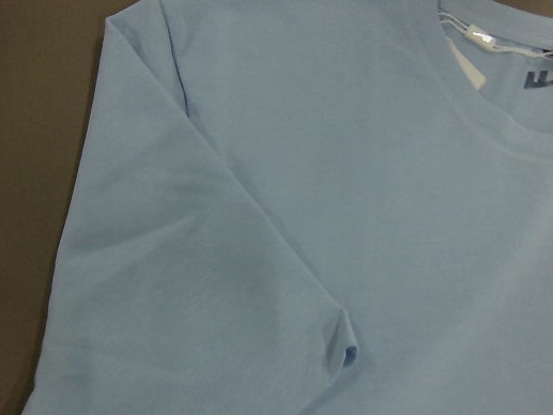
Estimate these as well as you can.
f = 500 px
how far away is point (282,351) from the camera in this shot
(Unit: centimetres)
22.8 cm

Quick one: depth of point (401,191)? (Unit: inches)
10.3 in

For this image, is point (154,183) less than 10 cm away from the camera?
nope

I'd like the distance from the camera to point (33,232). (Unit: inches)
8.6 in

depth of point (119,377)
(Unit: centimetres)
21.2 cm

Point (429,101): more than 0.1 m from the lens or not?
yep

